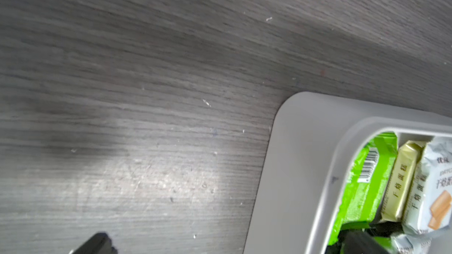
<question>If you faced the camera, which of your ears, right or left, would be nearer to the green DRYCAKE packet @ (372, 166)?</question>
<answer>left</answer>
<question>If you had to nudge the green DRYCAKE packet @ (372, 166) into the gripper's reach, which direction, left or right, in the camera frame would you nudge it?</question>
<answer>left</answer>
